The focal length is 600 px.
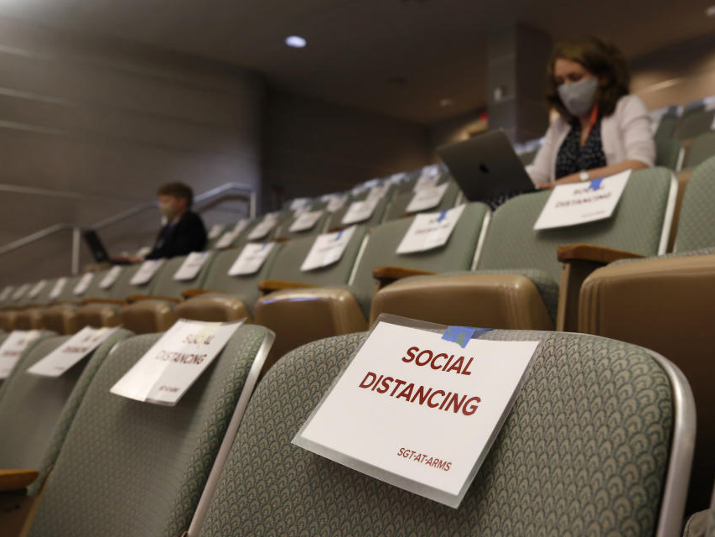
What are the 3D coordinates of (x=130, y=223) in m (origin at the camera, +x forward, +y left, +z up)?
(5.76, 2.15, 0.42)

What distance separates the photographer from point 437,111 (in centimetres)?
763

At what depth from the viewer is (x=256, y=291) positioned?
84.9 inches

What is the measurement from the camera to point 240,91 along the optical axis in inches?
248

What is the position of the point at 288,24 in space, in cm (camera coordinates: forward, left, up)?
(534, 61, 215)

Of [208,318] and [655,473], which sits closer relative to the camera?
[655,473]

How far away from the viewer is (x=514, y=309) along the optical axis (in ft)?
2.80

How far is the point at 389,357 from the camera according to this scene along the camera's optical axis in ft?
1.48

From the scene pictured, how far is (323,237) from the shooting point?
6.62 feet

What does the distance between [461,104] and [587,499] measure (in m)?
7.43

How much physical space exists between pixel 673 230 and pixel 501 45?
14.7 ft

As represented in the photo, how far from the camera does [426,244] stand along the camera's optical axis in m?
1.57

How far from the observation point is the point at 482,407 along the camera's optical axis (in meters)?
0.37

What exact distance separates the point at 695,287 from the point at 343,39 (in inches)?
216

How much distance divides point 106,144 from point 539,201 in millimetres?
5186

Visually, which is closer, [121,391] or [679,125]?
[121,391]

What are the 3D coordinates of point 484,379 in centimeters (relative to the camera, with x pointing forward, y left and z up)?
(38, -8, -7)

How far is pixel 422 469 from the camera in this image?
0.36m

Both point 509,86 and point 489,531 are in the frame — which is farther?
point 509,86

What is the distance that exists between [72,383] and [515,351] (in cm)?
93

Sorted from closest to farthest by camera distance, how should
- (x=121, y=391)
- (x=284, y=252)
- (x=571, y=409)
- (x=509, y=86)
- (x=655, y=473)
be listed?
(x=655, y=473)
(x=571, y=409)
(x=121, y=391)
(x=284, y=252)
(x=509, y=86)

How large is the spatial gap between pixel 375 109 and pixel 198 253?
5348mm

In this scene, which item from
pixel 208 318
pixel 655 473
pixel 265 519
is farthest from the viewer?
pixel 208 318
